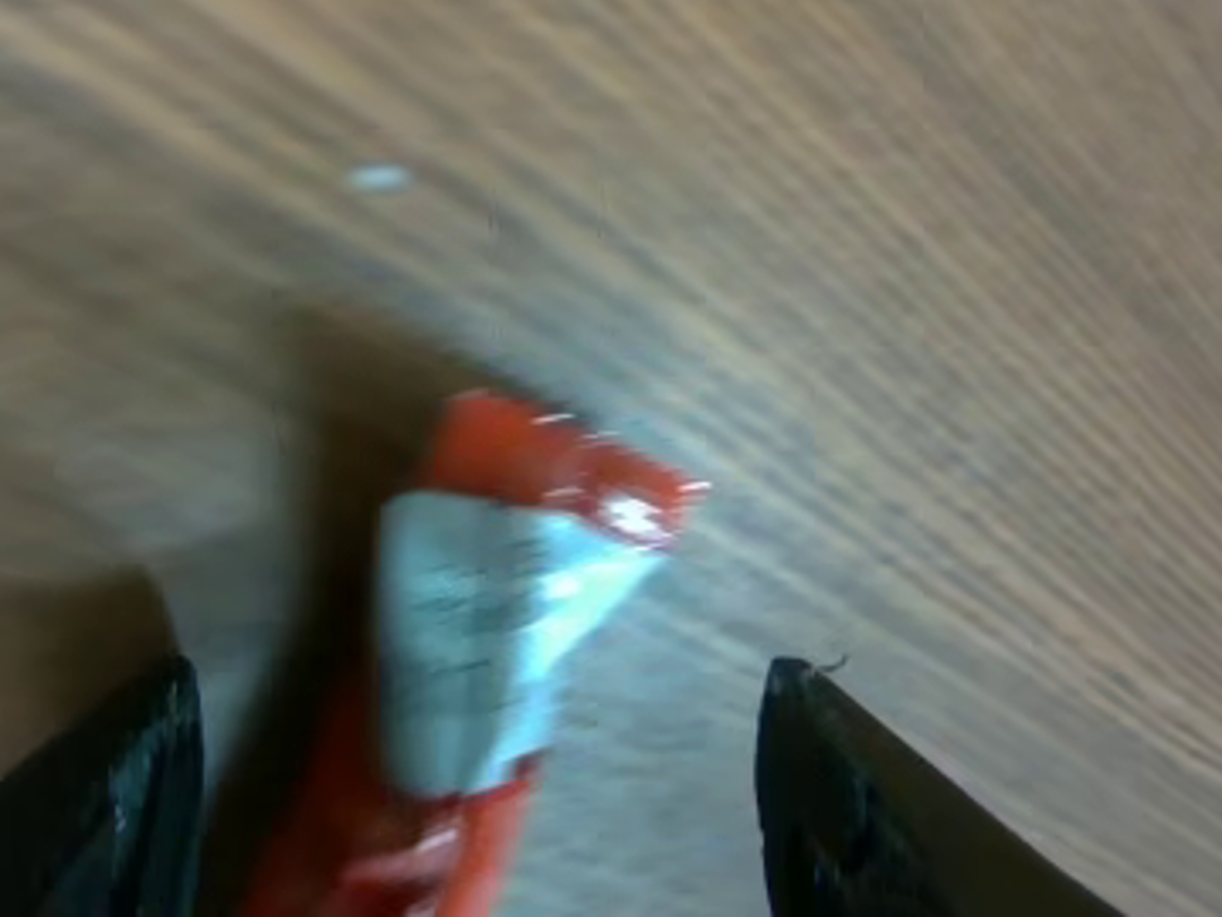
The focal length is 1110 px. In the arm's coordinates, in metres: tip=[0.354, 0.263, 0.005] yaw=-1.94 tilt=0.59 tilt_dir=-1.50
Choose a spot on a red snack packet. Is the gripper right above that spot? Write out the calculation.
Red snack packet: at (483, 630)
Going straight down, the gripper lands at: (476, 708)
Error right in the image ≈ 0.000 m
Error up in the image ≈ 0.008 m
Image right, in the arm's axes = (cos(yaw), sin(yaw)) = (cos(-1.94), sin(-1.94)) = (-0.361, -0.933)
Image up, in the arm's axes = (-sin(yaw), cos(yaw)) = (0.933, -0.361)
Move = error right × image right + error up × image up = 0.000 × (-0.361, -0.933) + 0.008 × (0.933, -0.361) = (0.007, -0.003) m
New position = tip + move = (0.354, 0.263) + (0.007, -0.003) = (0.361, 0.260) m
Length of the move = √(0.007² + (-0.003)²) = 0.008 m
Lined up (within 0.02 m)? 0.008 < 0.02, so yes
